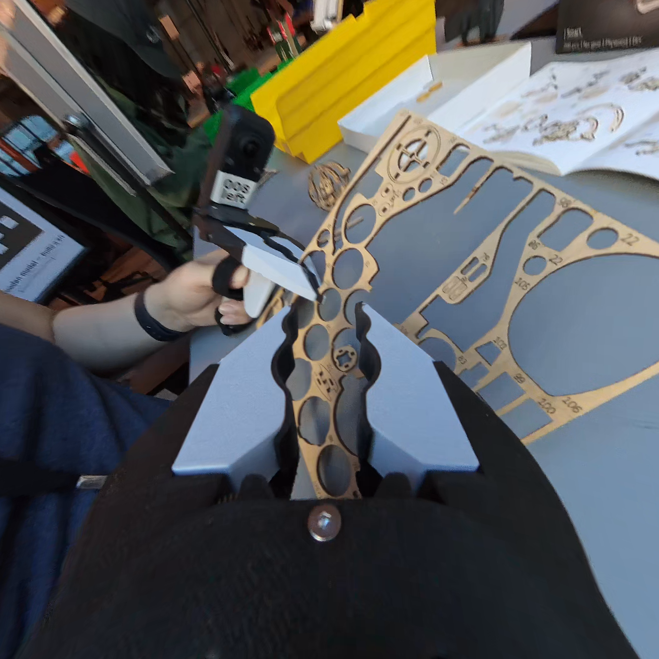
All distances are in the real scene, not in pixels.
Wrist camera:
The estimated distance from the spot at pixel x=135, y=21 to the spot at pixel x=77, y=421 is 115 centimeters.
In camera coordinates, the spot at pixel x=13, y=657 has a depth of 14 centimeters.
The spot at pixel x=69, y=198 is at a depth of 91 centimeters.
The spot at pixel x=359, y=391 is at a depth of 19 centimeters.
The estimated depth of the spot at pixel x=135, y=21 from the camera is 78 centimeters.
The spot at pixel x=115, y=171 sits 64 centimeters from the camera.
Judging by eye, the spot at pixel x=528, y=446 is 13 centimeters from the camera.
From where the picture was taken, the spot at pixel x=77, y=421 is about 23 centimeters away.
